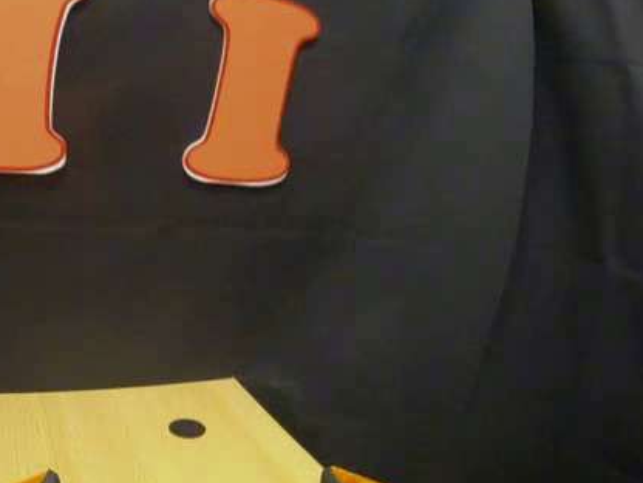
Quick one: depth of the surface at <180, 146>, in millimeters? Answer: 636 millimeters.
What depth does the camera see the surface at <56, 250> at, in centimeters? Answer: 58.7 centimeters.
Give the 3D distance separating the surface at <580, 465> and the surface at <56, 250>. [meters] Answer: 0.947 meters.
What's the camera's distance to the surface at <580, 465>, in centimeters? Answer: 71.2 centimeters.
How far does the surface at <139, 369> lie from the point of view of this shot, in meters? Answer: 0.714 meters.
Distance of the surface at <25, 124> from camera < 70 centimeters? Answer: Yes.
